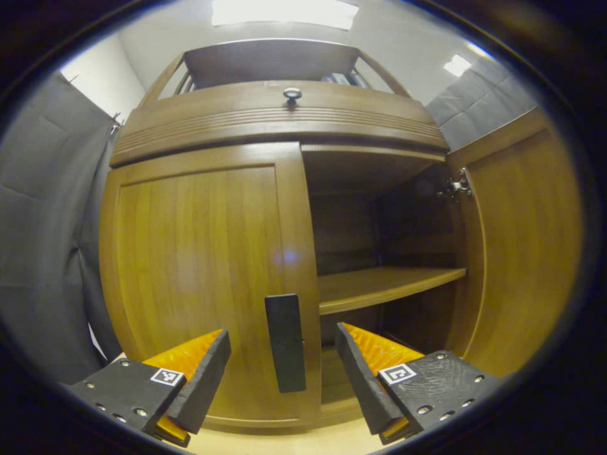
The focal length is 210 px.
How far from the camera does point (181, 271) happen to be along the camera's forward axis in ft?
0.644

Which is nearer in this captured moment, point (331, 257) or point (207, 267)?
point (207, 267)

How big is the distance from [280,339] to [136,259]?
0.665ft

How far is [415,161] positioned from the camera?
12.30 inches

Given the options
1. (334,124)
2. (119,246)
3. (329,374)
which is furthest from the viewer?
(329,374)

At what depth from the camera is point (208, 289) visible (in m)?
0.200

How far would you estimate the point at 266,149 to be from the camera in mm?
237

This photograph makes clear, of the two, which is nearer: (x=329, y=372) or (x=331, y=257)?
(x=329, y=372)

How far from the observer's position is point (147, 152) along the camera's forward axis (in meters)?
0.206

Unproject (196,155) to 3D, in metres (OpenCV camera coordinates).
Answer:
(-0.135, -0.108, 0.219)

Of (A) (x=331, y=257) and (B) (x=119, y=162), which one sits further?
(A) (x=331, y=257)

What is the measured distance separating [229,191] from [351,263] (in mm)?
488

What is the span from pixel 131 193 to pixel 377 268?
588 millimetres

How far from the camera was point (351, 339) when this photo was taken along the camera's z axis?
4.50 inches

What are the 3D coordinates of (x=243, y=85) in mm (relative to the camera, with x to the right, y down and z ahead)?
(-95, -285, 260)

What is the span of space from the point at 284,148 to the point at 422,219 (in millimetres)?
356

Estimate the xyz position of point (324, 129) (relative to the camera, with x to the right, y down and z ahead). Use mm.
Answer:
(32, -155, 253)

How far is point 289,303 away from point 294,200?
0.128 metres

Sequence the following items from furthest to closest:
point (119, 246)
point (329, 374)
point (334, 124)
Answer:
1. point (329, 374)
2. point (334, 124)
3. point (119, 246)

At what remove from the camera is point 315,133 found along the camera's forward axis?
252mm

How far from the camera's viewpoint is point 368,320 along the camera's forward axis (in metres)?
0.615

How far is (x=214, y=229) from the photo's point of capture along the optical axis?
21.1 cm

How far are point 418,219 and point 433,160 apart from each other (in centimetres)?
17.2
